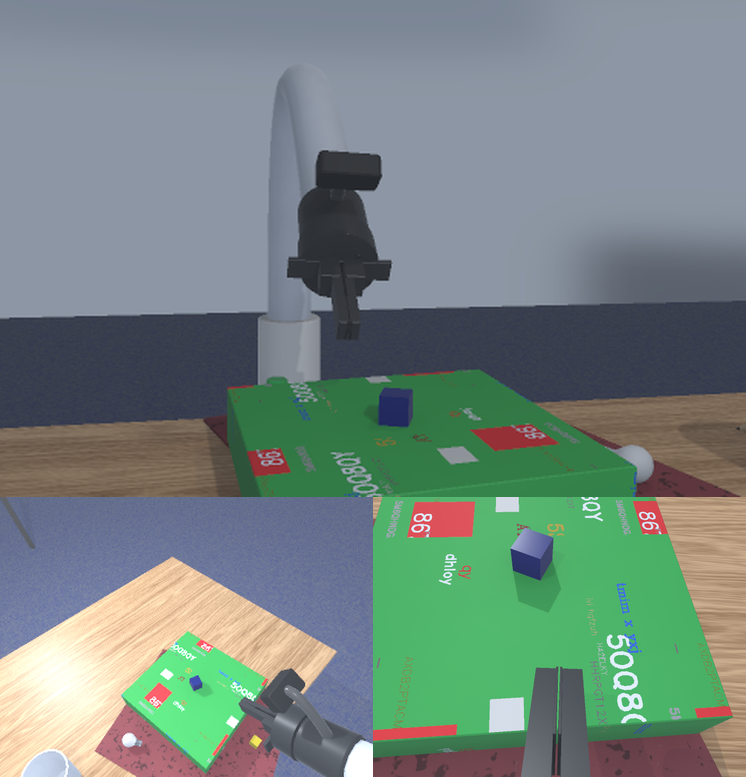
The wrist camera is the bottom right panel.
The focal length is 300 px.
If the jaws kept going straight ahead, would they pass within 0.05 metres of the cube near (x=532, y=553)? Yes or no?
Yes.
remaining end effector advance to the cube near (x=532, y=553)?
9.6 centimetres.
